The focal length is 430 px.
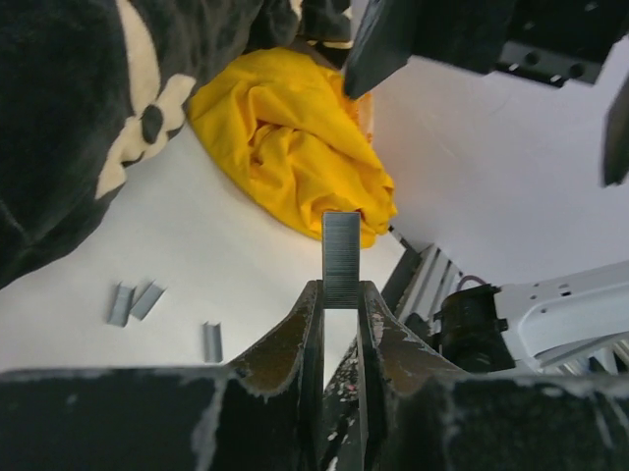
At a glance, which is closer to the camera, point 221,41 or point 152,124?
point 152,124

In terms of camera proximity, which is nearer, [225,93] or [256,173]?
[256,173]

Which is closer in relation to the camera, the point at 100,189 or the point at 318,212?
the point at 100,189

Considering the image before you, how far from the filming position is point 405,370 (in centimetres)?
7.3

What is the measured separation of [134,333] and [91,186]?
0.425 feet

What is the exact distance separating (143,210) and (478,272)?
581mm

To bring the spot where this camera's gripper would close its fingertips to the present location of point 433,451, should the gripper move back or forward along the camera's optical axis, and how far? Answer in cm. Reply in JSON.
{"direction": "back", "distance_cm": 11.1}

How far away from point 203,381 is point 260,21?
21.87 inches

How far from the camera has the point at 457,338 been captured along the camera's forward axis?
1.356 feet

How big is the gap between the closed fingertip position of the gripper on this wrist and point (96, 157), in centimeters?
20.1

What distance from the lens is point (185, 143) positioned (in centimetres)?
50.9

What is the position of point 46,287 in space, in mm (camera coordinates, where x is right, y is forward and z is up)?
(-198, 330, -39)

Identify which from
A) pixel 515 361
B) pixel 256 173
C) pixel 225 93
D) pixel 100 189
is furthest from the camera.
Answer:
pixel 225 93

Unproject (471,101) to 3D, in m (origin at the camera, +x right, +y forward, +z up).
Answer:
(0.243, 0.639, 0.208)

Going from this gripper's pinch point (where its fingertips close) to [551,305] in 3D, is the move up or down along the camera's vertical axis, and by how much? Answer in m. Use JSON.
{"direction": "down", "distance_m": 0.047}

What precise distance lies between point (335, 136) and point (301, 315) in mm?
485

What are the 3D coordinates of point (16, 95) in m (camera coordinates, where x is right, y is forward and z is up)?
(-0.157, 0.236, 0.074)

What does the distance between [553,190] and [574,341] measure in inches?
13.31

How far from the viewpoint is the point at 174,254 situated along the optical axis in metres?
0.414

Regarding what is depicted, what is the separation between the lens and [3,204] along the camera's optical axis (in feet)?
0.782

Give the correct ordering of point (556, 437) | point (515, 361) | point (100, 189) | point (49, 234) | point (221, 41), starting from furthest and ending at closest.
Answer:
point (221, 41) → point (515, 361) → point (100, 189) → point (49, 234) → point (556, 437)

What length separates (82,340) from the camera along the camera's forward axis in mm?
323

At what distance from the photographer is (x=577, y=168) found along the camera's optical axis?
60.9cm

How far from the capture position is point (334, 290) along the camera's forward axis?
140 mm

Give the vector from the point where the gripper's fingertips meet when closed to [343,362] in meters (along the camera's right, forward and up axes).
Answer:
(0.023, 0.320, -0.122)

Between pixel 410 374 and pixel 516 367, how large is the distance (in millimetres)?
394

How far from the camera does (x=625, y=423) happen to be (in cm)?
2.9
